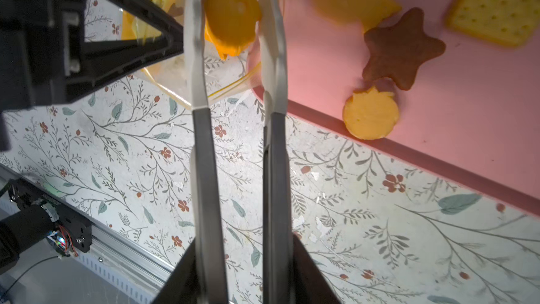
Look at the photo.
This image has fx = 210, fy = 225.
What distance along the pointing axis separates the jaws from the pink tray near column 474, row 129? ~8.2 centimetres
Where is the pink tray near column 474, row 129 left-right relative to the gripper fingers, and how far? 17.4 centimetres to the right
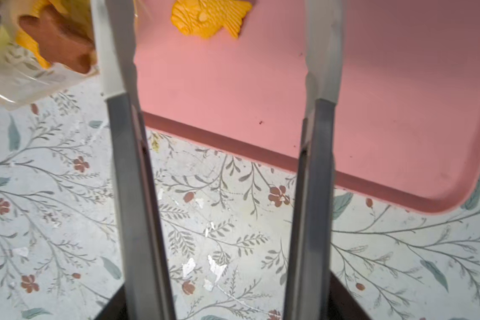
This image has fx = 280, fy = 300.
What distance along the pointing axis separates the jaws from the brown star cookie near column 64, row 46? ~13.3 centimetres
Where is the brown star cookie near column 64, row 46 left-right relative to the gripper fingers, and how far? 12.0 centimetres to the left
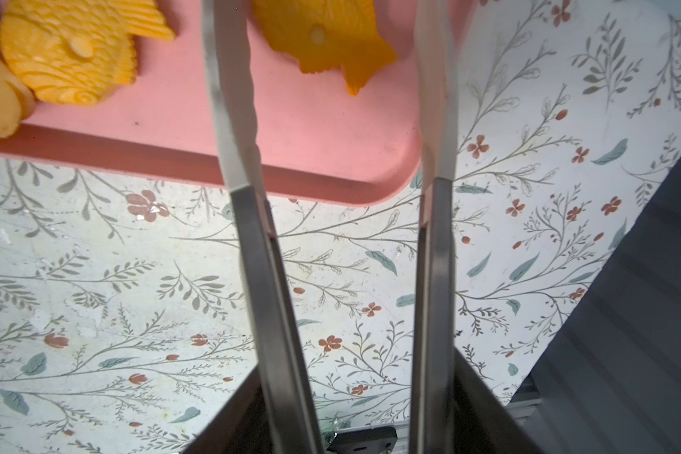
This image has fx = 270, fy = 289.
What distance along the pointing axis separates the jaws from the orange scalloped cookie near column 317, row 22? ~6.8 centimetres
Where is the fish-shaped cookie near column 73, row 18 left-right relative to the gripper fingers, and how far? 10.4 centimetres to the left
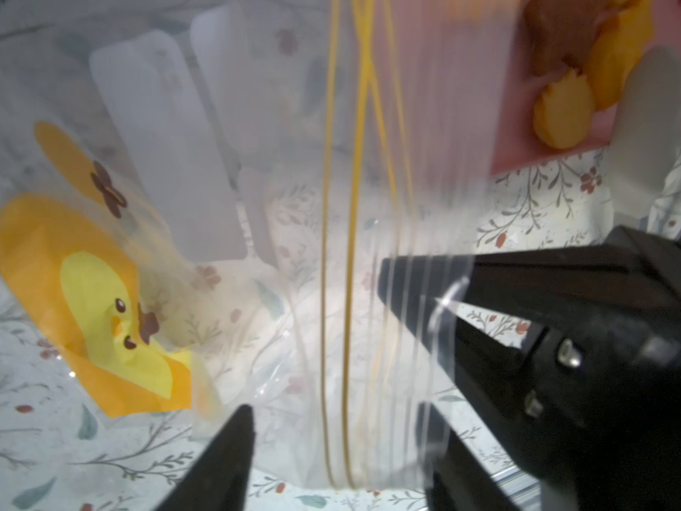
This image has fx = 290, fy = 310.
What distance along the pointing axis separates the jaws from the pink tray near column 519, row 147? ~13.4 centimetres
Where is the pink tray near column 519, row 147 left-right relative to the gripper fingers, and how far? 12.2 centimetres to the right
